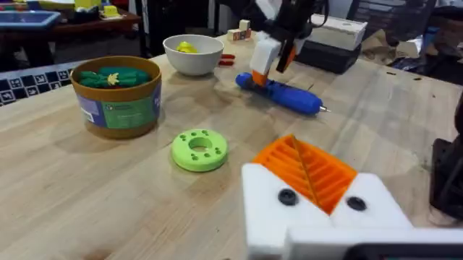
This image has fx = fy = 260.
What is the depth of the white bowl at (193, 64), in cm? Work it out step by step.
True size ≈ 12.9 cm
Edges: (166, 55), (221, 55)
Size in pixels = 221 - 166 = 55 px
Depth = focal length * true size / size in pixels = 260 * 12.9 / 55 = 61.0 cm
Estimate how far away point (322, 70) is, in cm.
77.6
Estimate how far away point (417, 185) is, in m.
0.41
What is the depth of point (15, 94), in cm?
128.3
